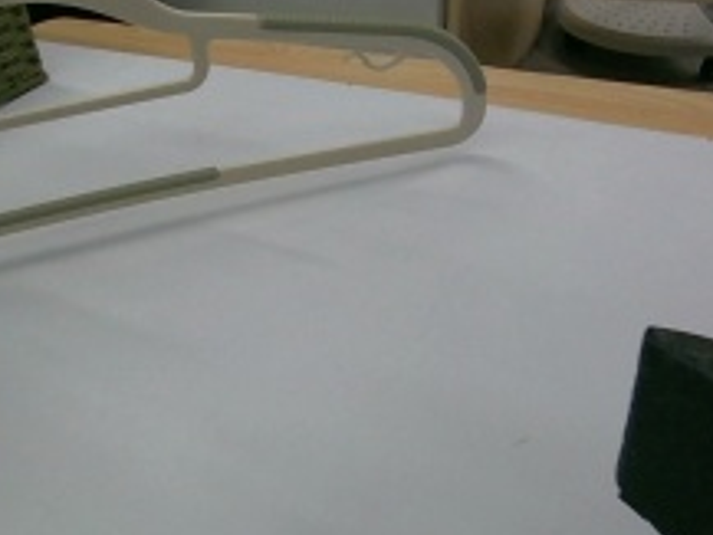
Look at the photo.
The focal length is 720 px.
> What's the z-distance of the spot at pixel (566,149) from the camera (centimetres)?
38.3 centimetres
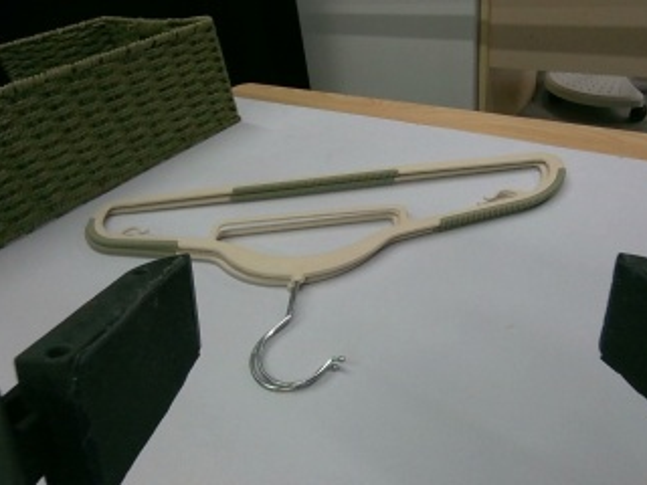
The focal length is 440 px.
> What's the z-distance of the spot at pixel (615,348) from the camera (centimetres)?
8.2 centimetres
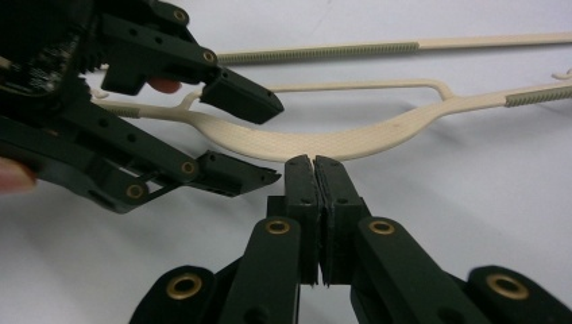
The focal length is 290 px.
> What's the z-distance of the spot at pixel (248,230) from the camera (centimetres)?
15.8 centimetres
